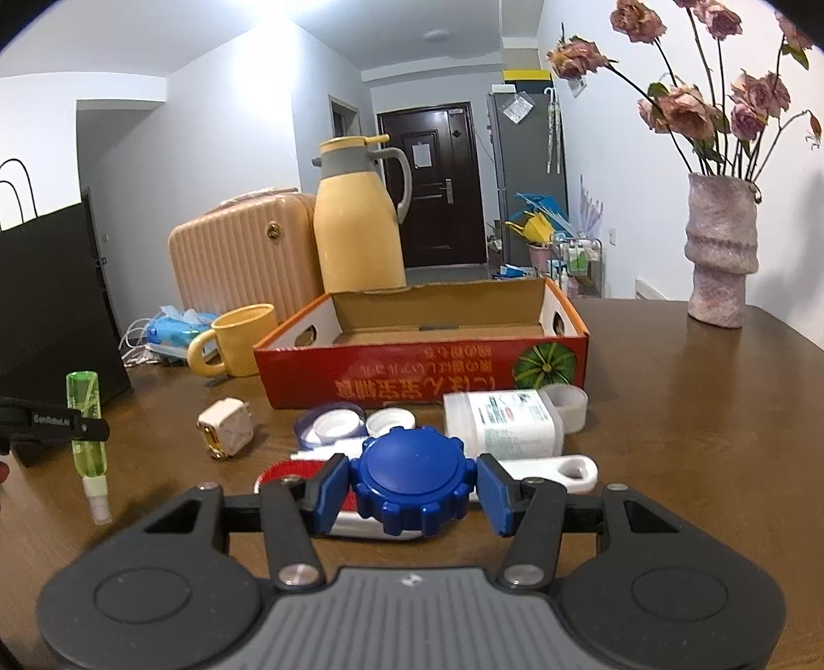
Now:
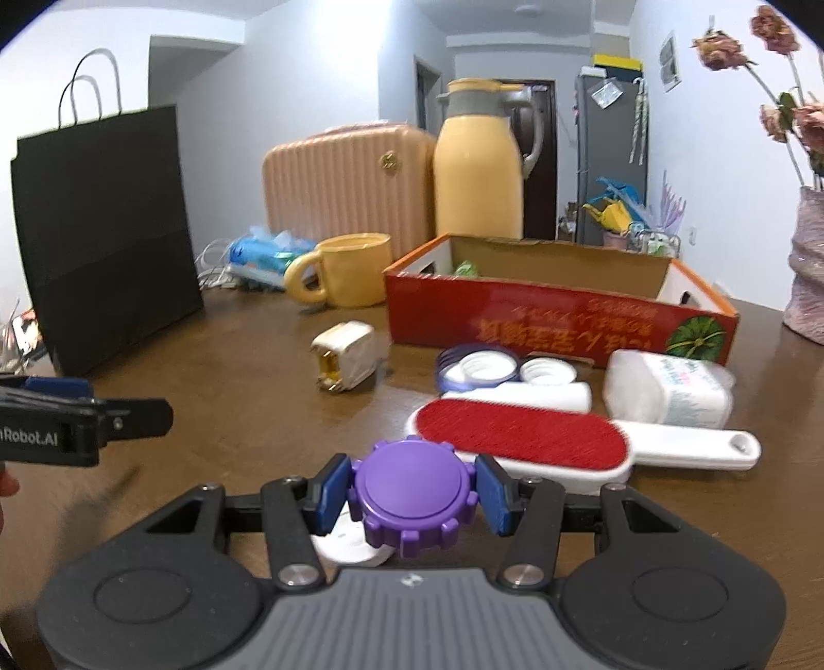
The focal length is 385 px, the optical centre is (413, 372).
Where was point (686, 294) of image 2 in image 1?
[557, 314]
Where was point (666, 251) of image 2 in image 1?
[588, 255]
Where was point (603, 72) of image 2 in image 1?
[513, 88]
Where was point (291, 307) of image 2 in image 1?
[199, 380]
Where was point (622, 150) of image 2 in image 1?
[539, 162]
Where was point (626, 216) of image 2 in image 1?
[548, 227]
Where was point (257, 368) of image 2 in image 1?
[167, 442]
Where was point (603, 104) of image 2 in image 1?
[515, 119]
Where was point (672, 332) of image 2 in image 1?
[515, 364]
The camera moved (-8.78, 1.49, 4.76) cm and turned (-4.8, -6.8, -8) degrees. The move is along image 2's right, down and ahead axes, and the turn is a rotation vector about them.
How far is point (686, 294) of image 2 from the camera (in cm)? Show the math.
In image 1: (557, 314)
Lens distortion: too large to triangulate
Depth by eye ≈ 36.0 cm
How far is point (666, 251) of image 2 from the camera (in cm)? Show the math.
In image 1: (588, 255)
Lens distortion: too large to triangulate
Depth by eye ≈ 157.9 cm
